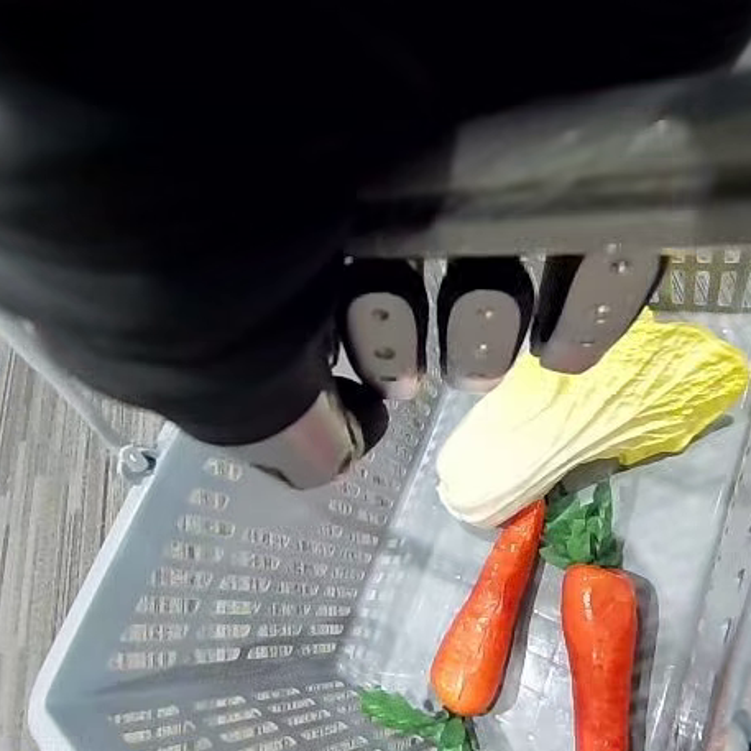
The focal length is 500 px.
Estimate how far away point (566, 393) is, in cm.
30.1
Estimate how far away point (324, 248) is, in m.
0.06
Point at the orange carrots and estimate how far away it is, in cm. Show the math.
Pixel: (492, 600)
Edge pixels: (456, 713), (512, 517)
Span in the image = sqrt((512 - 456)**2 + (713 - 517)**2) = 204 px
Actual span ~ 12.0 cm
Depth = focal length * actual span / span in the image = 500 * 12.0 / 204 = 29.4 cm
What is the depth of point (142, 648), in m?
0.24
